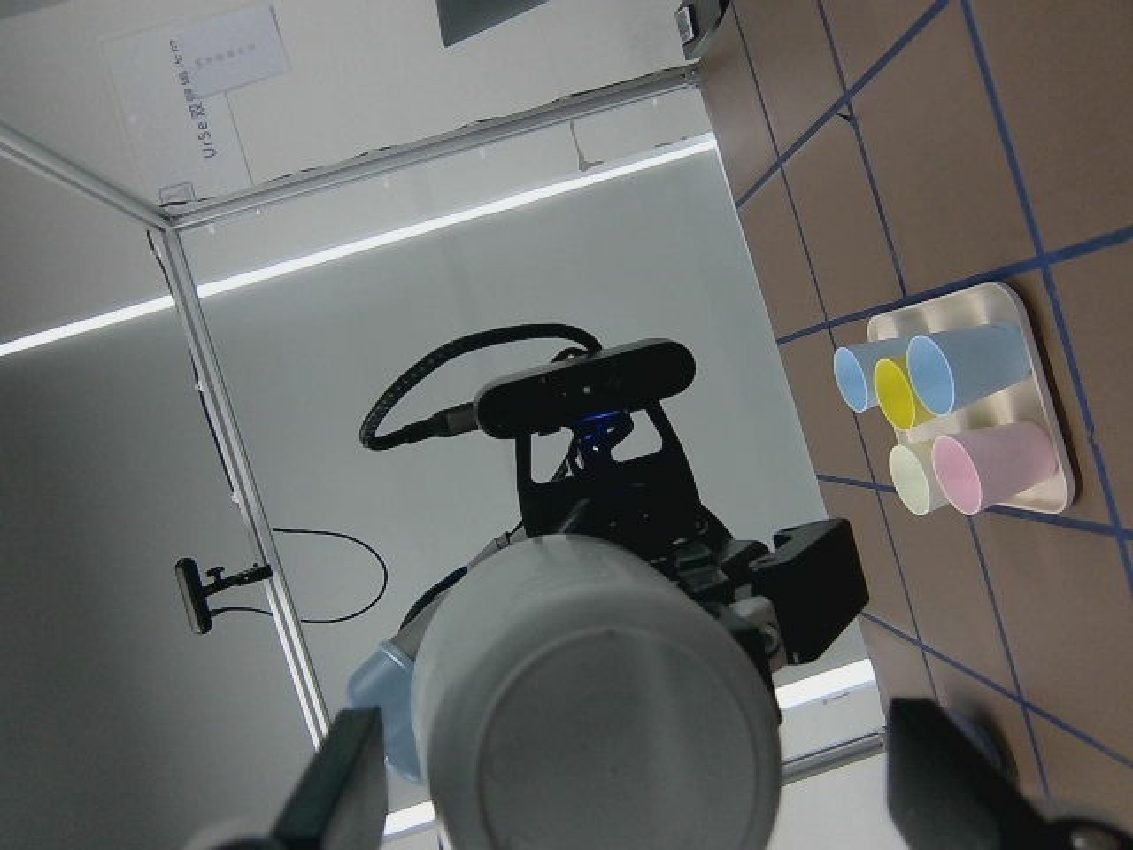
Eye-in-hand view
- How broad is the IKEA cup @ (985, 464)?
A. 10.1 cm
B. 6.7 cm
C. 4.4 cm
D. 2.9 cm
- B. 6.7 cm
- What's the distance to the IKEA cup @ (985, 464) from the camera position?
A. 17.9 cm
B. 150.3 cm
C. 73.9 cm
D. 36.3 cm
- C. 73.9 cm
